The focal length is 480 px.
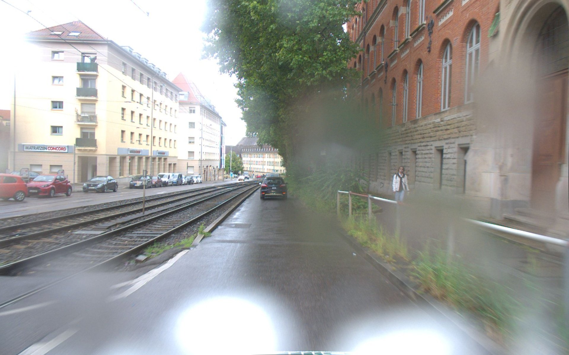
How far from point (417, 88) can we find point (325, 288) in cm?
2000

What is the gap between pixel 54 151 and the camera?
182 ft

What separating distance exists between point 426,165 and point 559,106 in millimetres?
11228

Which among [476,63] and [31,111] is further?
[31,111]

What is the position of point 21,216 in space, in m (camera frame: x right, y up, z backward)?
(-9.13, -1.38, -16.32)

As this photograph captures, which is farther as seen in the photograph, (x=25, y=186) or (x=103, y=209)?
(x=25, y=186)

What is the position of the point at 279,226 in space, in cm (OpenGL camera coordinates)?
(-31, -153, -1469)

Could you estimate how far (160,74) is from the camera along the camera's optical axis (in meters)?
77.0

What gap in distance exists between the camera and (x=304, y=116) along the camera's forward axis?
109ft

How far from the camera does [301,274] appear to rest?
25.4 ft

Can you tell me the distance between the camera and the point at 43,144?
55.1m

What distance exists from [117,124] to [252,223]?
4834cm

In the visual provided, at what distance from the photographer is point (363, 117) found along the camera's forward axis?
3991 centimetres

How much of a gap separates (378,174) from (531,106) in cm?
2071

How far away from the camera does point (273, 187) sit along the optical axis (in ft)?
102

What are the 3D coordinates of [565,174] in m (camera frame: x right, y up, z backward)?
(5.34, -0.01, -9.26)

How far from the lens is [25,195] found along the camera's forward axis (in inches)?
1087

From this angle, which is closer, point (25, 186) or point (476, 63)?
point (476, 63)

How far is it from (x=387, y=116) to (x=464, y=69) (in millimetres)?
12406

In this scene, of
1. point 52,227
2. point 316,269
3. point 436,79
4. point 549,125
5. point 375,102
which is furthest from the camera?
point 375,102

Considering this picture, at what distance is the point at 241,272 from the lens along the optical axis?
25.6 ft

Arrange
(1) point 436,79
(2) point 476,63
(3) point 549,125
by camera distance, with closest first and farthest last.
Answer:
(3) point 549,125 → (2) point 476,63 → (1) point 436,79

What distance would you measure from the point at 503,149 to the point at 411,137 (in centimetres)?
1245
